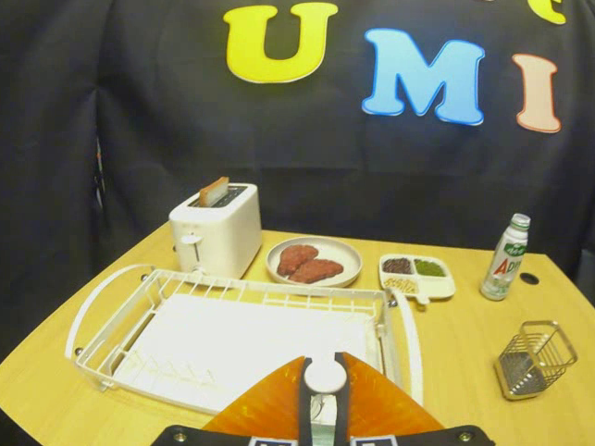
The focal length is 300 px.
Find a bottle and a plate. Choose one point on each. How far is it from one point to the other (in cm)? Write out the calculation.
Bottle: at (512, 244), depth ~ 51.9 cm
Plate: at (335, 252), depth ~ 72.1 cm
Offset in the image plane ~ 34.5 cm
Depth offset = 72.1 - 51.9 = 20.2 cm
Straight-line distance = sqrt(offset in the image plane**2 + depth offset**2) = sqrt(34.5**2 + 20.2**2) = 40.0 cm
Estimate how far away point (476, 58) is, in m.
0.68
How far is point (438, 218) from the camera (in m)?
0.91
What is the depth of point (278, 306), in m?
0.52
